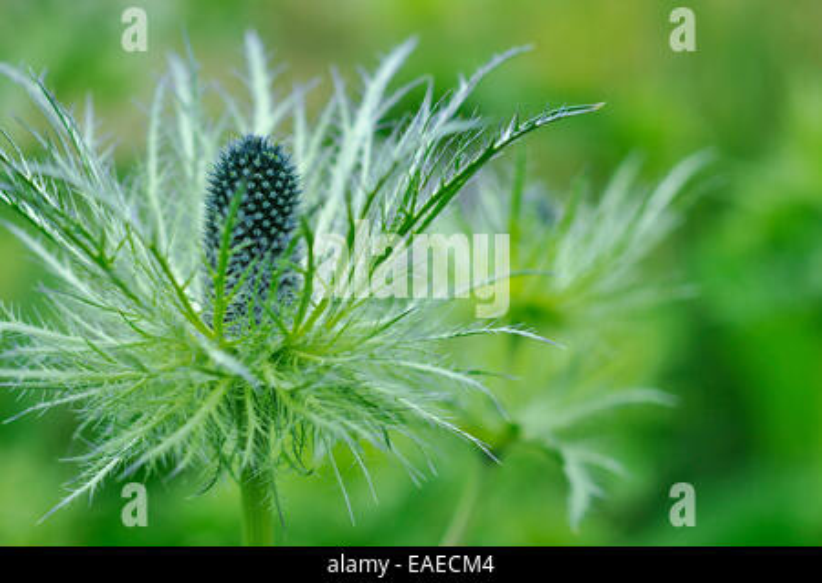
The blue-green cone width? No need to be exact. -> about 20 mm
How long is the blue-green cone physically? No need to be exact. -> about 40 mm
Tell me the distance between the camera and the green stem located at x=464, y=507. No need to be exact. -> about 358 mm
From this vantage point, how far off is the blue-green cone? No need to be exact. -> about 312 mm
